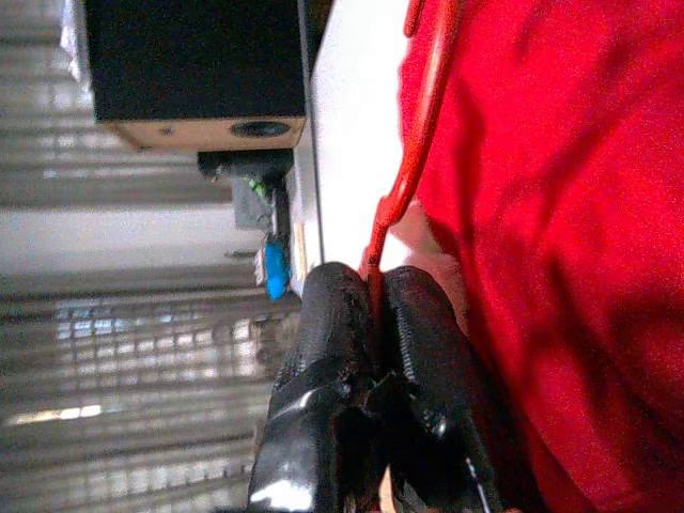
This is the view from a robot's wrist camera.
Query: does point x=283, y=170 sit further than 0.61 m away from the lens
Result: Yes
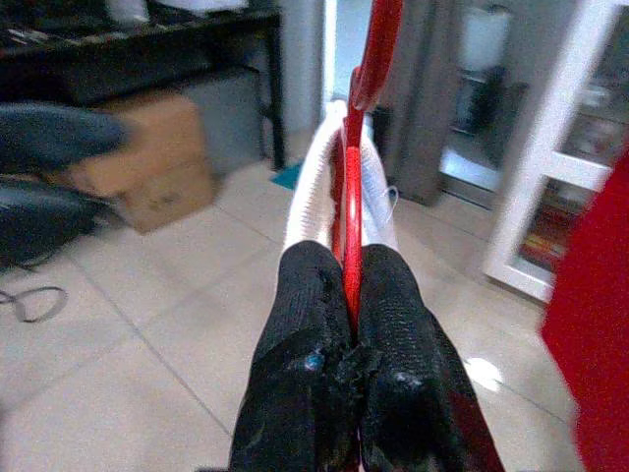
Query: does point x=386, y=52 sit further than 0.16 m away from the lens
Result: No
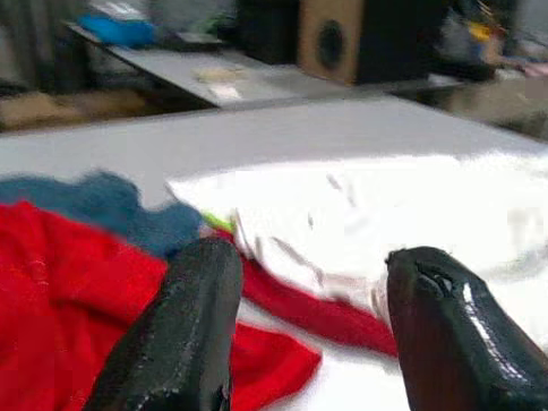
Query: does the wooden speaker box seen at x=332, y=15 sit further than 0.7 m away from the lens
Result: Yes
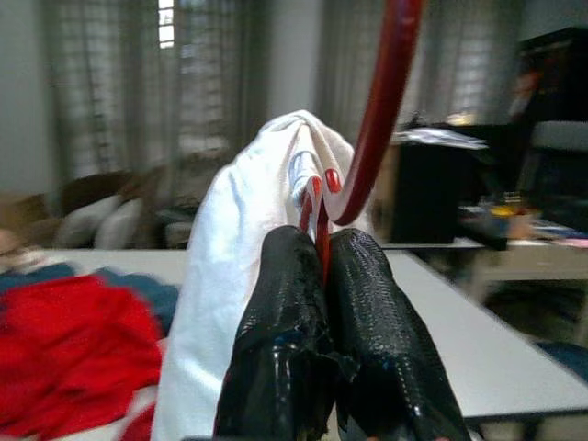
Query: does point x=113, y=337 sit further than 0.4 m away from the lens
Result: Yes
